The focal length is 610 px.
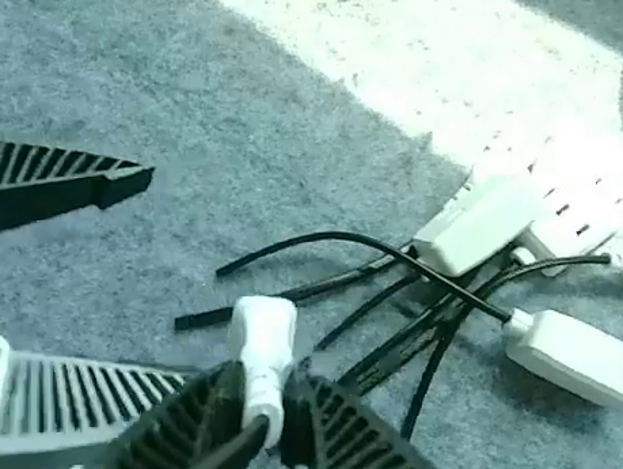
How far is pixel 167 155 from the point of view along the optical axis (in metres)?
0.284

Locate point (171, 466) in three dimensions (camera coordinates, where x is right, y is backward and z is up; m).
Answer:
(-0.021, -0.092, -0.036)

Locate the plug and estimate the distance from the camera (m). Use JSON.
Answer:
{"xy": [263, 333], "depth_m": 0.142}

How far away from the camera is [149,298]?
257 millimetres

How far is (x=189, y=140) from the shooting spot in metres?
0.288

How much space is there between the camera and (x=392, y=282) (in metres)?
0.263

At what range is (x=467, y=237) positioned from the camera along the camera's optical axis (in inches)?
9.45

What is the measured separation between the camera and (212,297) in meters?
0.258

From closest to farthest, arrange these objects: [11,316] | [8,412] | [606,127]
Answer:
1. [8,412]
2. [11,316]
3. [606,127]

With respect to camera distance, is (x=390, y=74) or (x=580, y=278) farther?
(x=390, y=74)

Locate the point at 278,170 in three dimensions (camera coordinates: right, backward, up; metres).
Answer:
(-0.015, -0.283, 0.029)

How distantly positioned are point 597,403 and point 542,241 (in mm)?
66

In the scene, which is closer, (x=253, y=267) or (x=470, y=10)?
(x=253, y=267)

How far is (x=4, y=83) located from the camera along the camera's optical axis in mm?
298

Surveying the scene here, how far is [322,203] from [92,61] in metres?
0.134

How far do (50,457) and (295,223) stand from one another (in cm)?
16.7

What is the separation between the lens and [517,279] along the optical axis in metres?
0.265

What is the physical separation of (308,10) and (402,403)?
20.1 centimetres
